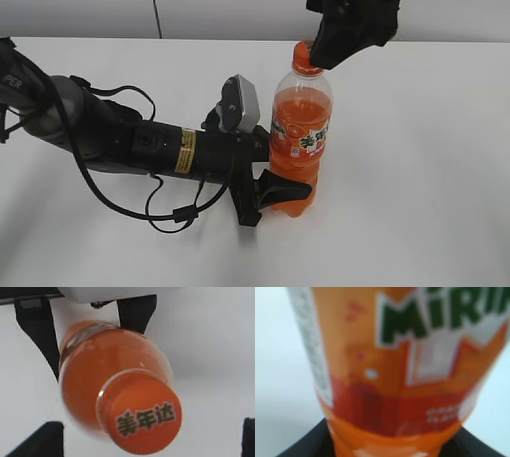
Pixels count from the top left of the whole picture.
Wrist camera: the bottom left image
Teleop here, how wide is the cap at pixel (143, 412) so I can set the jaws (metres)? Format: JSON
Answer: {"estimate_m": 0.028}
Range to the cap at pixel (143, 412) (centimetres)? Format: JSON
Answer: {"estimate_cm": 13.0}
